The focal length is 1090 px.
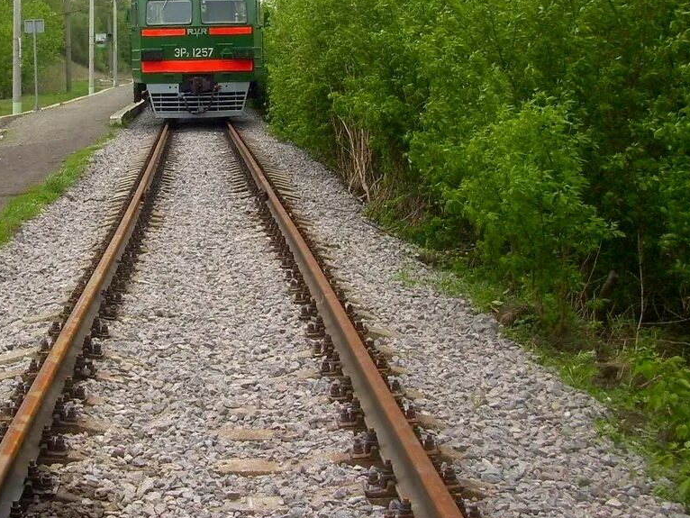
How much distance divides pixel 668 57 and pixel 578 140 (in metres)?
0.77

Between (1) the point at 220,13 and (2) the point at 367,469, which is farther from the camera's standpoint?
(1) the point at 220,13

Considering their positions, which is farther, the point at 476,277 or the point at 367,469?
the point at 476,277

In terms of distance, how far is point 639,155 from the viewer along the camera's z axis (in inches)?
285

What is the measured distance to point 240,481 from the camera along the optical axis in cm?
477

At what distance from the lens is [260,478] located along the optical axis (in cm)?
479

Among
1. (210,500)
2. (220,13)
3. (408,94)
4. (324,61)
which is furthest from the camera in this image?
(220,13)

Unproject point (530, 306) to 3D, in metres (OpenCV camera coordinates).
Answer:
(1.30, 0.33, 7.88)

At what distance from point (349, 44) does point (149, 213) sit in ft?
11.3

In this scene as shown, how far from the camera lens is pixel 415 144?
405 inches

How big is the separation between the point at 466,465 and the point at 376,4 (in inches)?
333

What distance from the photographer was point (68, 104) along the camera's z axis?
1561 inches

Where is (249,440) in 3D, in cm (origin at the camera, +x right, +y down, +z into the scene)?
(-46, 86, 525)

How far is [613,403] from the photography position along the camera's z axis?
5.97m

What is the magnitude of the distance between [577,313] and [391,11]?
5.35 m

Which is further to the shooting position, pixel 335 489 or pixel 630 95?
pixel 630 95

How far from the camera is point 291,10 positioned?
1786 cm

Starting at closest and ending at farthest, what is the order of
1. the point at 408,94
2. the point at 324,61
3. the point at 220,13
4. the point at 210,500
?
the point at 210,500, the point at 408,94, the point at 324,61, the point at 220,13

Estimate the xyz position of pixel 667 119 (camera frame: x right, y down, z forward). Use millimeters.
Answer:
(1902, -831, 6551)

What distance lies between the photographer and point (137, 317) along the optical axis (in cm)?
757

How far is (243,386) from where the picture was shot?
19.9 ft

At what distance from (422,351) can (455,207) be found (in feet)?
9.03

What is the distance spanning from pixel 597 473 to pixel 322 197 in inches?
362
